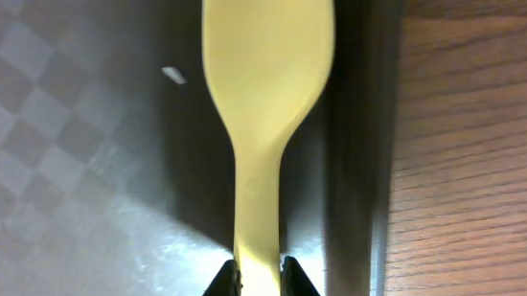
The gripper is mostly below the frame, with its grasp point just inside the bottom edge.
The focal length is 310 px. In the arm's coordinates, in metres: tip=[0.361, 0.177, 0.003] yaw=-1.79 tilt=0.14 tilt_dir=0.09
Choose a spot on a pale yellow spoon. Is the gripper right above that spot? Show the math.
Pale yellow spoon: pixel (268, 36)
Where the gripper would land: (253, 285)
Error right in the image ≈ 0.003 m
Error up in the image ≈ 0.071 m
Image right, in the arm's axes = (cos(yaw), sin(yaw)) = (cos(-1.79), sin(-1.79)) = (-0.217, -0.976)
Image up, in the arm's axes = (-sin(yaw), cos(yaw)) = (0.976, -0.217)
Move = error right × image right + error up × image up = 0.003 × (-0.217, -0.976) + 0.071 × (0.976, -0.217) = (0.069, -0.018) m
Target = tip + move = (0.361, 0.177) + (0.069, -0.018) = (0.430, 0.159) m
Length of the move = √(0.069² + (-0.018)²) = 0.071 m
Lined up (within 0.02 m)? 0.071 ≥ 0.02, so no
